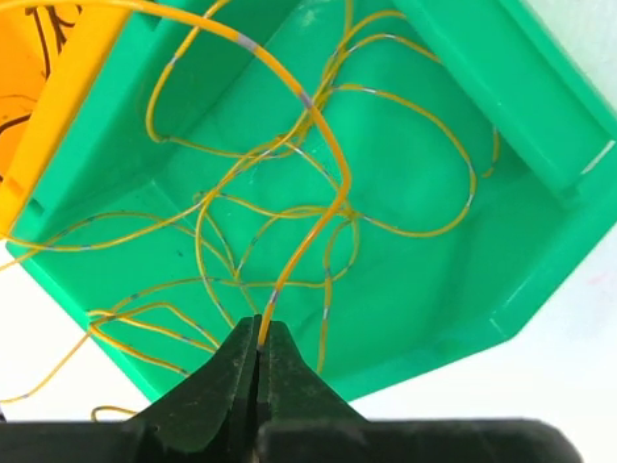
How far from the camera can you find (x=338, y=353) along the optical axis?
0.176 meters

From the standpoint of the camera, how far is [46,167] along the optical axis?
6.50 inches

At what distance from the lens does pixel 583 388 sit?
210 millimetres

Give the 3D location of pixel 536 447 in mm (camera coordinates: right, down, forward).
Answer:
(14, 14, 32)

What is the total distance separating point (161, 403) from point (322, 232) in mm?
145

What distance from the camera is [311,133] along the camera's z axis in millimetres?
205

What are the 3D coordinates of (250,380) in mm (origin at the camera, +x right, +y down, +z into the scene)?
(-11, 28, 94)

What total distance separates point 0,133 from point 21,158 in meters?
0.052

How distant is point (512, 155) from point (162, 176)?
152 mm

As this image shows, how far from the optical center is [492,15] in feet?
0.446

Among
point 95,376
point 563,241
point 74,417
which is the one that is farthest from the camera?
point 74,417

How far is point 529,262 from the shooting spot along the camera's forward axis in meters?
0.131

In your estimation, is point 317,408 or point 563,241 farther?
point 563,241

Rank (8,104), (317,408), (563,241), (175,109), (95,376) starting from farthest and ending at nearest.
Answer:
(95,376) → (8,104) → (175,109) → (563,241) → (317,408)

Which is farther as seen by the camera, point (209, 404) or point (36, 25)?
point (36, 25)

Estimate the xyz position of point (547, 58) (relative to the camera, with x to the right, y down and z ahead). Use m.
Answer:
(0.061, -0.044, 0.137)

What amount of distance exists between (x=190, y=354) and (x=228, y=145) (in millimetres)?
90

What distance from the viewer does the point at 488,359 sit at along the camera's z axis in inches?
8.72

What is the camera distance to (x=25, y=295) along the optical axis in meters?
0.347

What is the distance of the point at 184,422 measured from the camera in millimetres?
73

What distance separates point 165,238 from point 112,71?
0.107 meters

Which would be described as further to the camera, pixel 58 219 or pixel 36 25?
pixel 36 25

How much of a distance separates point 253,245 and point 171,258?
38 millimetres
